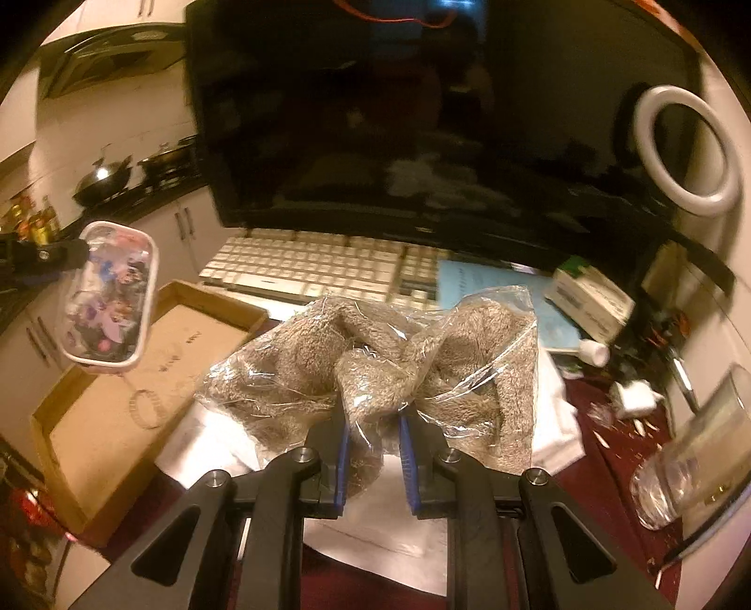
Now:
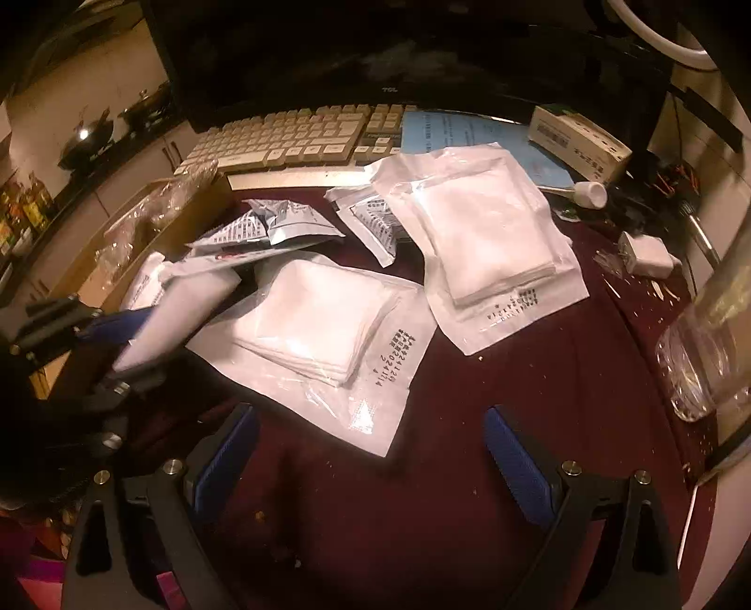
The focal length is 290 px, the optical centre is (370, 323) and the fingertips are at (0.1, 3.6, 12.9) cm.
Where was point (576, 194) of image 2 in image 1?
[581, 353]
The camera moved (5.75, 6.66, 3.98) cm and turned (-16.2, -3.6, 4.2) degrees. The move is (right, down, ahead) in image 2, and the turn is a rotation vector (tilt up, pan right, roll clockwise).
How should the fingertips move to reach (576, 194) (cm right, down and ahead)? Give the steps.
Same point in image 1: (581, 353)
Lens distortion: too large to triangulate
Estimated depth ≈ 20.1 cm
Right of the camera ≈ 19.4 cm
Down from the camera ≈ -12.3 cm
Offset = (right, down, depth) − fingertips = (19.4, -12.3, 20.1) − (0.1, 3.6, 12.9) = (19.3, -15.9, 7.2) cm
Between the fingers? no
